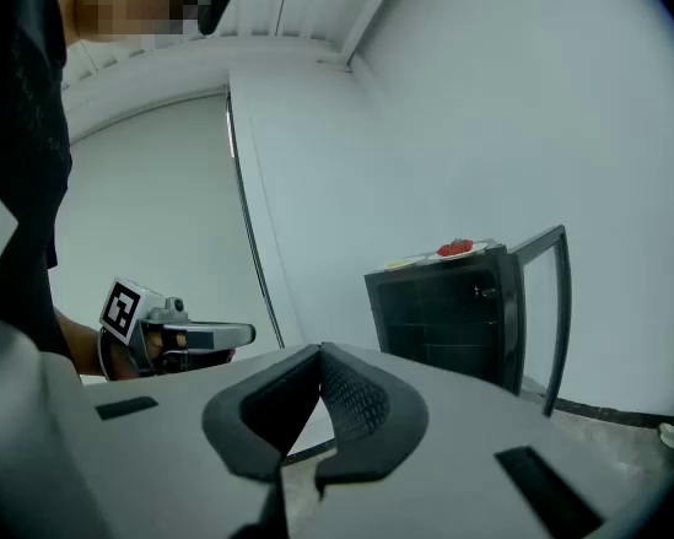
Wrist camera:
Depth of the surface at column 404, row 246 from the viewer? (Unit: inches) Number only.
44.8
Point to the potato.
No potato in this image
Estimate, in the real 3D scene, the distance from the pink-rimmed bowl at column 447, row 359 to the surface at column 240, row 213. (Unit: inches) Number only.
Not found
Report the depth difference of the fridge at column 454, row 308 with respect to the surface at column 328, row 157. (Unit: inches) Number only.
-19.7
